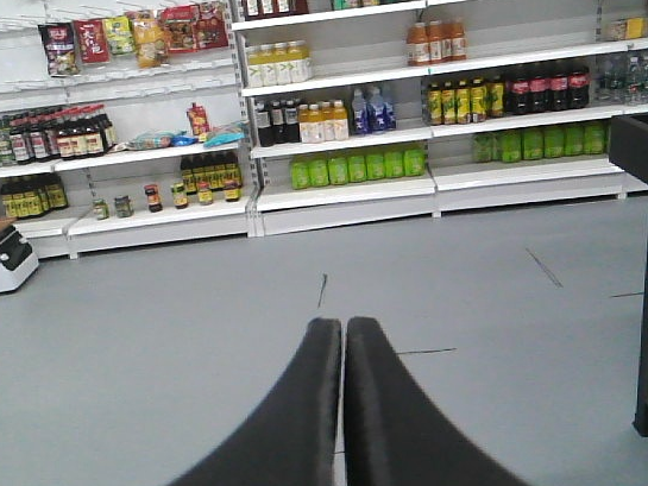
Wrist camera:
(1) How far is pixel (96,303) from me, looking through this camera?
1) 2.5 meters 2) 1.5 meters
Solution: 1
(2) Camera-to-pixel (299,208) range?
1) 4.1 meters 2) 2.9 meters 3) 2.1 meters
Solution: 2
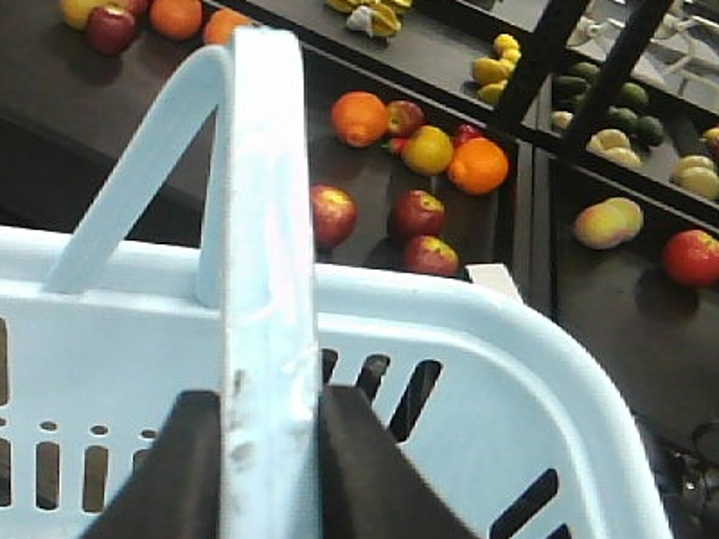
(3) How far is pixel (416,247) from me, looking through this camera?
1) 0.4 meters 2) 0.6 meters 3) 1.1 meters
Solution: 3
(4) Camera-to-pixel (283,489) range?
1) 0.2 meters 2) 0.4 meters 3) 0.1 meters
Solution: 3
